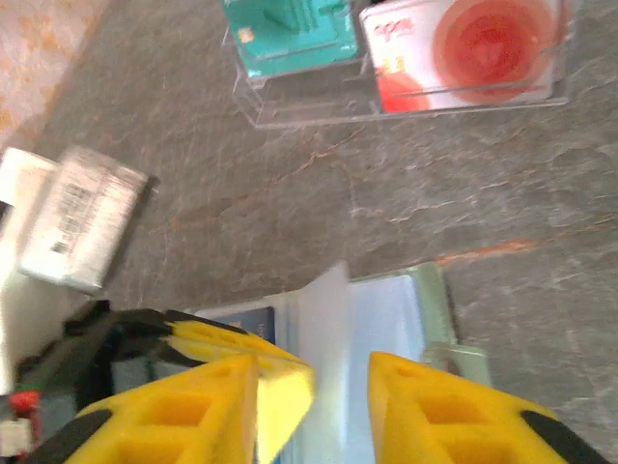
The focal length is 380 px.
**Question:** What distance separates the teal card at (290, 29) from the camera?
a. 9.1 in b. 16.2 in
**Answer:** a. 9.1 in

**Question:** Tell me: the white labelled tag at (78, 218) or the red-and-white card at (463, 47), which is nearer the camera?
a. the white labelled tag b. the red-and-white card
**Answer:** a. the white labelled tag

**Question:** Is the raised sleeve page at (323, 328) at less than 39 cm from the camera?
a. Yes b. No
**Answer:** a. Yes

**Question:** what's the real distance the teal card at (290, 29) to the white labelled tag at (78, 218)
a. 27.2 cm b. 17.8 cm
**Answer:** b. 17.8 cm

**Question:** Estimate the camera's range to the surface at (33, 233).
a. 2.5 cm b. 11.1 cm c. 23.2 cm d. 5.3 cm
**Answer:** b. 11.1 cm

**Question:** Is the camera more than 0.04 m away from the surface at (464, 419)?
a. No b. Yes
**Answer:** b. Yes

